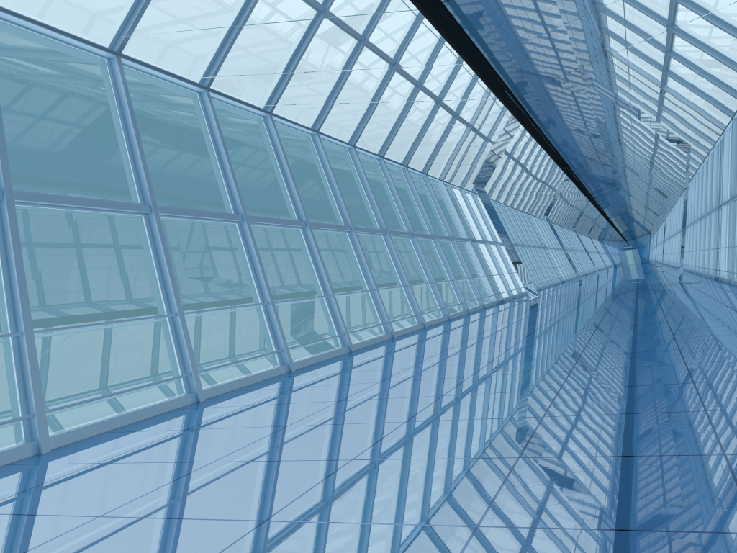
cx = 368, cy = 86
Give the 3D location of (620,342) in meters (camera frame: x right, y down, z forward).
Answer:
(3.09, 3.13, 7.46)

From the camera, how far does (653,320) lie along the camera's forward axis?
9.49 metres

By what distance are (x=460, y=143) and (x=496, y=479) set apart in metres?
11.2

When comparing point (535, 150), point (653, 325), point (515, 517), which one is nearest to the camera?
point (515, 517)

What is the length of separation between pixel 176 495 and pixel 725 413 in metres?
3.26

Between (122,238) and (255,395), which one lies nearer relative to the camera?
(255,395)

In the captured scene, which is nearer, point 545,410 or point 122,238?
point 545,410

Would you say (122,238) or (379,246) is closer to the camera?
(379,246)

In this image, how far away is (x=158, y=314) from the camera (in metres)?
43.0

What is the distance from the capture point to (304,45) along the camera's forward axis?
24.7 ft

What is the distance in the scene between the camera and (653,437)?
3400 mm

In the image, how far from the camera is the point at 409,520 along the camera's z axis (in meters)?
2.62

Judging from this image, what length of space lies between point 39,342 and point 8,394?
4.22 m

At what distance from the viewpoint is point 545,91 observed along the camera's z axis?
32.2 feet

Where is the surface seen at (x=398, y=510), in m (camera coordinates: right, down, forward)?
(0.14, 1.92, 2.76)

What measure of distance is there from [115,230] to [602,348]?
1825 inches

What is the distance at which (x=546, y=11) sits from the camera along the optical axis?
23.0 feet

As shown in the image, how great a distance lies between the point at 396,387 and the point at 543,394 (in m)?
1.73

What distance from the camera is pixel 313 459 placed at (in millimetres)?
3795

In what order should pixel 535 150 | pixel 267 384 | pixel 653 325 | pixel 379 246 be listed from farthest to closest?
pixel 379 246 → pixel 535 150 → pixel 653 325 → pixel 267 384

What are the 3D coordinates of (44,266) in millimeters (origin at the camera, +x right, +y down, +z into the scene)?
(-25620, 14268, 48257)

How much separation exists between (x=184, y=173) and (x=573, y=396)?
43.9 metres

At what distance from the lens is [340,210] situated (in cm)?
1312
